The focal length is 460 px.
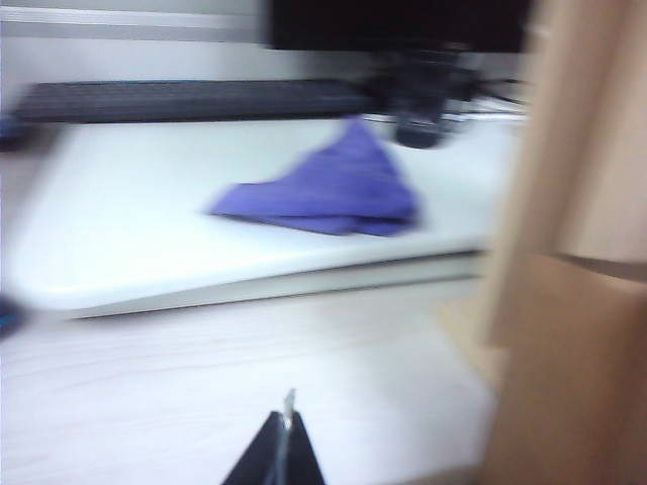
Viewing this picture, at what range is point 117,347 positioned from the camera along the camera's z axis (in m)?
0.323

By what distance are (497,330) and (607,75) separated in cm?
17.1

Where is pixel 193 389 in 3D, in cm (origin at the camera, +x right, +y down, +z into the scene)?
(-8.9, 9.4, 29.7)

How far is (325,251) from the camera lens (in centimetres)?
34.5

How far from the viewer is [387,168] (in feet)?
1.359

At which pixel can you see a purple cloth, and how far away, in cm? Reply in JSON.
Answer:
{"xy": [334, 191], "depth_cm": 35.9}

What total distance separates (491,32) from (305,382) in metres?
0.591

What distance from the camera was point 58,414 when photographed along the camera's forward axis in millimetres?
275

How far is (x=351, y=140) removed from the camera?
44.5 centimetres

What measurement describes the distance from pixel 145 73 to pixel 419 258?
1.705 ft

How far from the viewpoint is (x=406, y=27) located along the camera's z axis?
637mm

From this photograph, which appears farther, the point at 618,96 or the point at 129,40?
the point at 129,40

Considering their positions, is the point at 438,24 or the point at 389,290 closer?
the point at 389,290

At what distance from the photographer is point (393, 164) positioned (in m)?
0.423

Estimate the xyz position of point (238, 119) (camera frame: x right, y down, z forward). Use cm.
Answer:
(-12.0, -15.9, 58.7)

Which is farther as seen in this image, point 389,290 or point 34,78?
point 34,78

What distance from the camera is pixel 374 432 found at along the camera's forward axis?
28.0 centimetres

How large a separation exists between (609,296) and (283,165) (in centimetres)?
35.1

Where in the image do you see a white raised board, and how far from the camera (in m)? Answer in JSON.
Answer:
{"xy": [152, 253], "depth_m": 0.329}
